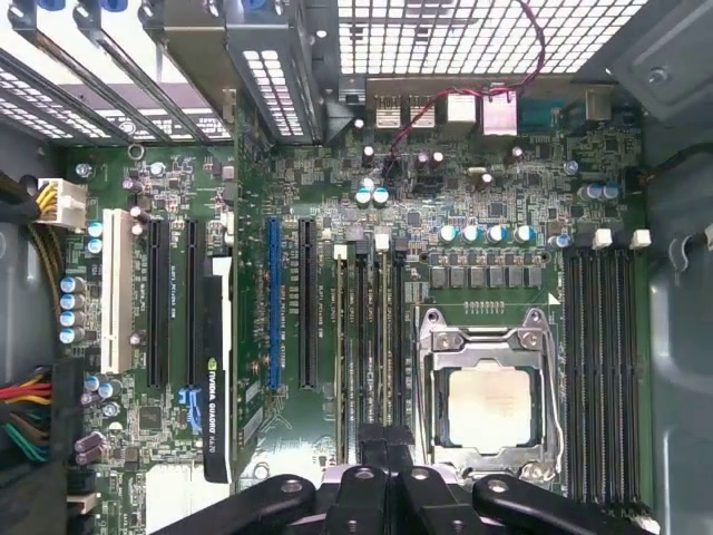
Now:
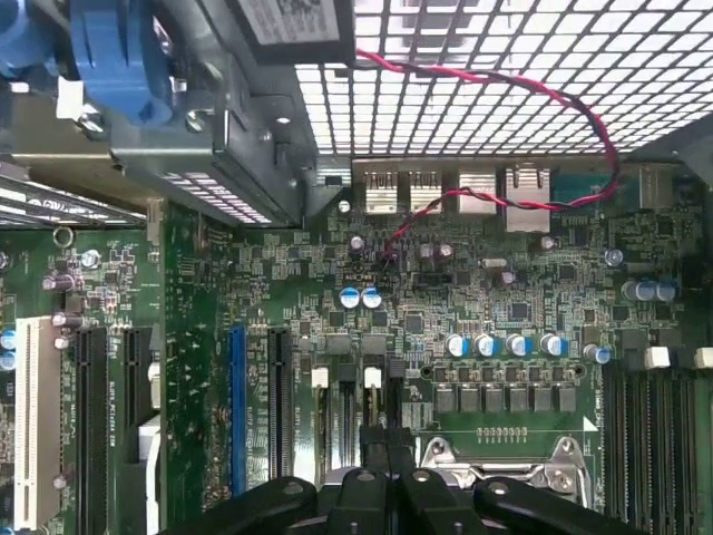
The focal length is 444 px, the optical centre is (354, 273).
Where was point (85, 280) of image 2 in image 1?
[152, 186]
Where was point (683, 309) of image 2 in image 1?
[626, 208]
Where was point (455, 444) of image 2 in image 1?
[446, 314]
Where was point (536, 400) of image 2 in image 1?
[510, 277]
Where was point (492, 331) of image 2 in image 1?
[476, 225]
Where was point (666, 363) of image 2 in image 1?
[609, 241]
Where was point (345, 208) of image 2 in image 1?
[360, 125]
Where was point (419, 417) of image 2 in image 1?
[418, 293]
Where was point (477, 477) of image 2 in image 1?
[464, 338]
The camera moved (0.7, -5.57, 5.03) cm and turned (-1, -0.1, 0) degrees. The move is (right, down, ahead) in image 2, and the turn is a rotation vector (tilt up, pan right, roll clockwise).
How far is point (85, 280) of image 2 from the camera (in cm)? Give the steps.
Same point in image 1: (152, 186)
Lens distortion: small
Without the rotation = (152, 186) rotated by (1, 0.1, 0) degrees = (152, 178)
Shift in y = 178 - 280 = -102 px
Pixels from centre = 178 - 273 = -95 px
Depth = (focal length · move down - pixels from centre · move ahead) / shift = (444 · (-5.57) - (-95) · 5.03) / (-102) = (-2473.08 - (-477.85)) / (-102) = -1995.23 / (-102) = 19.6 cm
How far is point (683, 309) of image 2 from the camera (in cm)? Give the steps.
Same point in image 1: (626, 208)
Lens distortion: small
Without the rotation = (626, 208) rotated by (1, 0.1, 0) degrees = (628, 200)
Shift in y = 200 - 309 = -109 px
Pixels from centre = 200 - 273 = -73 px
Depth = (focal length · move down - pixels from centre · move ahead) / shift = (444 · (-5.57) - (-73) · 5.03) / (-109) = (-2473.08 - (-367.19)) / (-109) = -2105.89 / (-109) = 19.3 cm
